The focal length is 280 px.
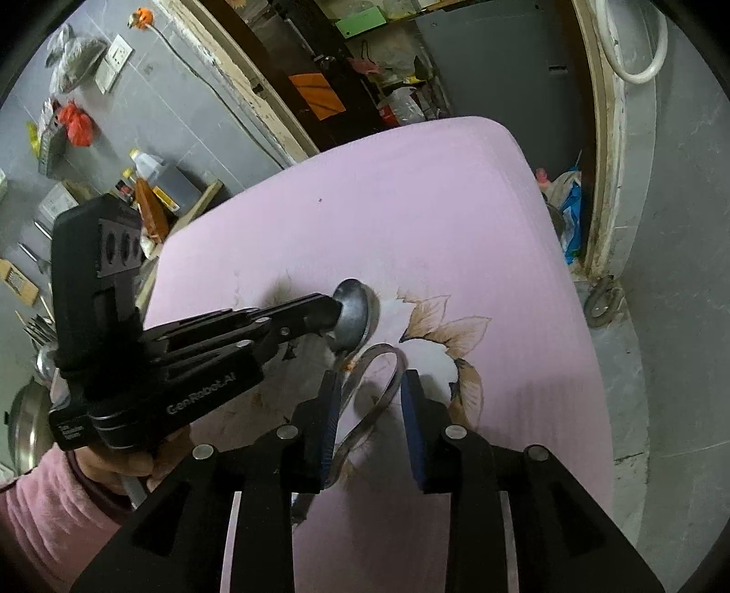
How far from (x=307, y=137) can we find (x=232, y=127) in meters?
0.182

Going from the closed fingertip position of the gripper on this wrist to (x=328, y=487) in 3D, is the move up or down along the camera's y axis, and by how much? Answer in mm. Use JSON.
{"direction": "down", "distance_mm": 48}

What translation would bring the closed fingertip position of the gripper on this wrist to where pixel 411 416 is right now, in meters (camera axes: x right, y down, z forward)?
(0.014, 0.001, -0.038)

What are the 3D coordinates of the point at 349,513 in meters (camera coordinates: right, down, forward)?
(-0.008, 0.092, 0.101)

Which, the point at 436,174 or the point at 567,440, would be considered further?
the point at 436,174

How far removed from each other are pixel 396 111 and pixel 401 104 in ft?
0.178

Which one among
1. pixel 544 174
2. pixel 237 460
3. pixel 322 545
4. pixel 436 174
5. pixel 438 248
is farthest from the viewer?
pixel 544 174

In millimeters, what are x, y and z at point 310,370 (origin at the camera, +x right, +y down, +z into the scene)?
(-33, 37, 159)

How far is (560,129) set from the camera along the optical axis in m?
0.646

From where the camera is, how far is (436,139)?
205mm

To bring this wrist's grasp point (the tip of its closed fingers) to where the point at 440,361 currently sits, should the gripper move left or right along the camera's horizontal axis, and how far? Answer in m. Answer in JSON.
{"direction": "right", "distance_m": 0.032}

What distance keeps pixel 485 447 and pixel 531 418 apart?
0.122 ft

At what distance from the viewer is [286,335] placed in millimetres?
141

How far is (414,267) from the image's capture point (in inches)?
6.21

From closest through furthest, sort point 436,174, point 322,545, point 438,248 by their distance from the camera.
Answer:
point 322,545 → point 438,248 → point 436,174

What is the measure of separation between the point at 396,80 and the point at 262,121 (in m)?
1.282

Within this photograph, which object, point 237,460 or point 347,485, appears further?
point 347,485

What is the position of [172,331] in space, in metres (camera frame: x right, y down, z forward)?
(-0.121, 0.015, 0.143)

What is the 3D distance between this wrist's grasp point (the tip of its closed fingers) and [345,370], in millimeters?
22

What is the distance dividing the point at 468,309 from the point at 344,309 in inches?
2.60

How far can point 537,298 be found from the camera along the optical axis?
111mm

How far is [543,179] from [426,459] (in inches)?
42.98

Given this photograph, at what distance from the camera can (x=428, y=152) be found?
7.94 inches

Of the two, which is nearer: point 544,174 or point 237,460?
point 237,460

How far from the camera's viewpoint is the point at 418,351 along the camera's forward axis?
132 millimetres

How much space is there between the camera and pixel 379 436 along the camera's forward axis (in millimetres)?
117

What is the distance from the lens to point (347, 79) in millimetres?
948
